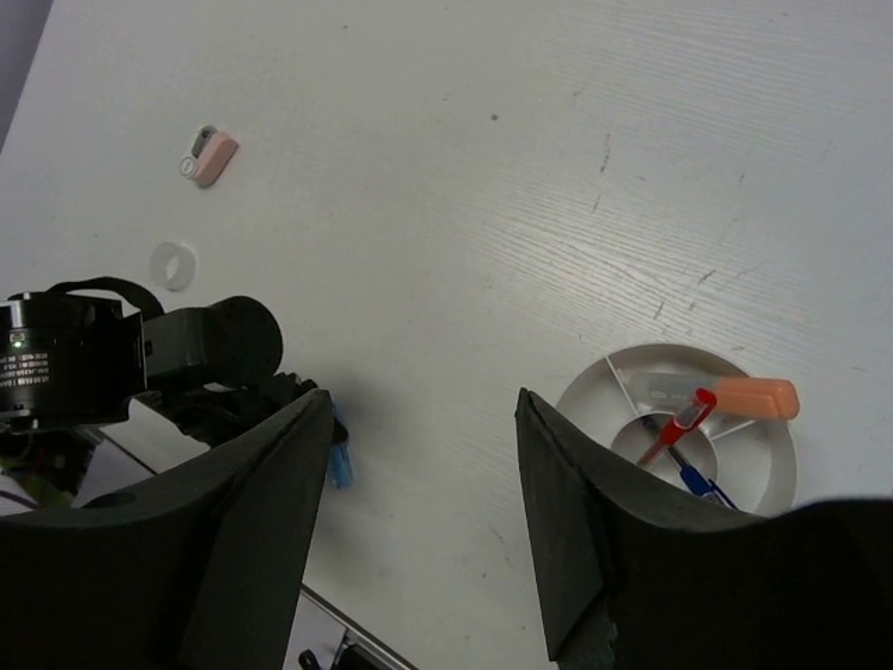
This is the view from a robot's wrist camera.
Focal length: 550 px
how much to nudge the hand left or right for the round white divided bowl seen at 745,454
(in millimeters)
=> right: 217 mm
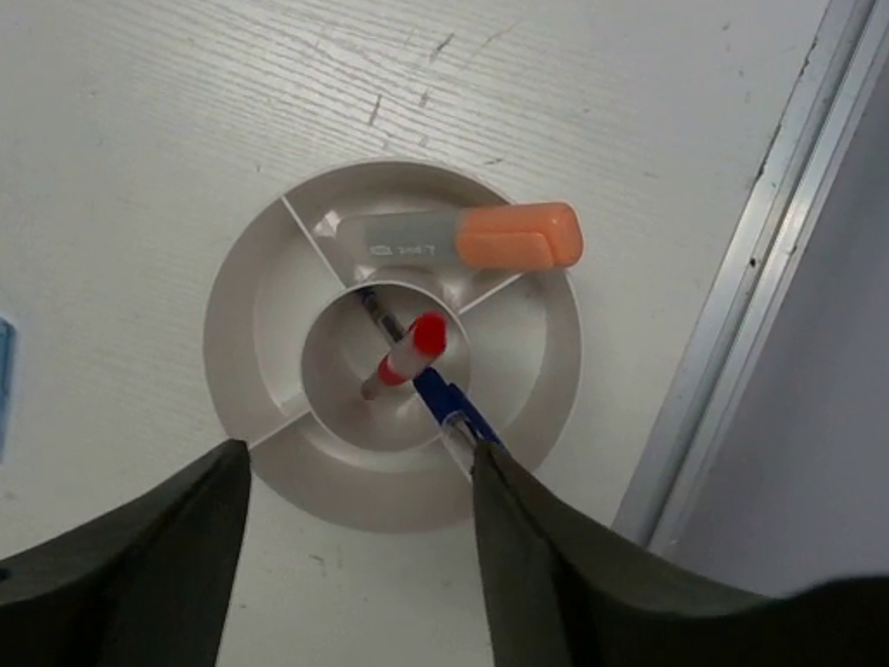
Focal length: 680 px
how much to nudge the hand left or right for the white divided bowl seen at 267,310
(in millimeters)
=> left: 55 mm
